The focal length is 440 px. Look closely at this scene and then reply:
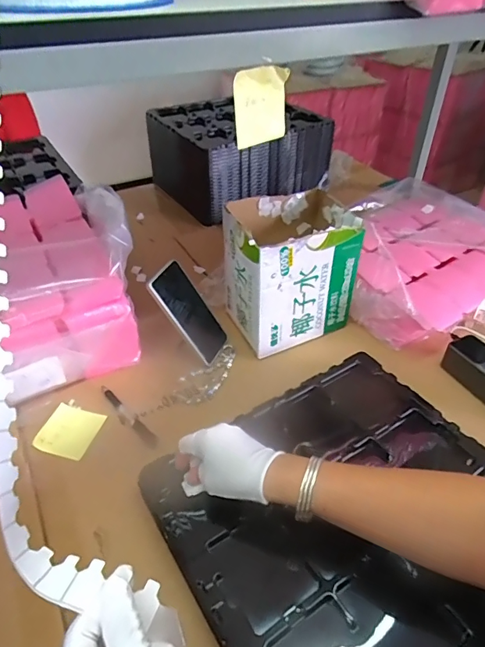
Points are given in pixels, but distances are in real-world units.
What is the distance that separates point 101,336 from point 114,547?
277 mm

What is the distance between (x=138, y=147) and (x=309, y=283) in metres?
1.561

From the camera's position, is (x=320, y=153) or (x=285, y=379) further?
(x=320, y=153)

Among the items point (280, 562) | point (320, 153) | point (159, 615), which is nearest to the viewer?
point (159, 615)

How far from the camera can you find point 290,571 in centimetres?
50.1

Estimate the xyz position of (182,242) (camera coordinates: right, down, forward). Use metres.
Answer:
(-0.134, -0.181, 0.995)

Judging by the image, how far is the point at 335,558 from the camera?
1.599ft

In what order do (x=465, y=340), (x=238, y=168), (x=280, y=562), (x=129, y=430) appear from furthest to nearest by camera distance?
1. (x=238, y=168)
2. (x=465, y=340)
3. (x=129, y=430)
4. (x=280, y=562)

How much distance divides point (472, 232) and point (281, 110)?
0.528 meters

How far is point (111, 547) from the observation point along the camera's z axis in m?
0.496

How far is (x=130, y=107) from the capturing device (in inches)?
69.03

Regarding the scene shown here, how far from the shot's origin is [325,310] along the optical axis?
0.726 m

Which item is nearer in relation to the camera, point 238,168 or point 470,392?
point 470,392

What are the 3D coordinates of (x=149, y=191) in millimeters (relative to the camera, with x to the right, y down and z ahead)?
(-256, -363, 1213)

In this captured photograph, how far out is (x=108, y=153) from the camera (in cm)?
204.3

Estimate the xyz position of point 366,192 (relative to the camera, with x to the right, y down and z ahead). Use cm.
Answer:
(36.3, -38.6, 129.9)

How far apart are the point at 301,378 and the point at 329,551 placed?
27.9 cm

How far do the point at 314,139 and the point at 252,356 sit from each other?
2.099ft

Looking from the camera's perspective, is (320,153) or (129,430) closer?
(129,430)

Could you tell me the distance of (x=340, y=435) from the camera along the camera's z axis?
581mm

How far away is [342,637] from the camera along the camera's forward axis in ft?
1.299

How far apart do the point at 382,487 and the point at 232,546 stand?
19.2cm

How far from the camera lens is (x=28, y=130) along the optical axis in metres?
1.129
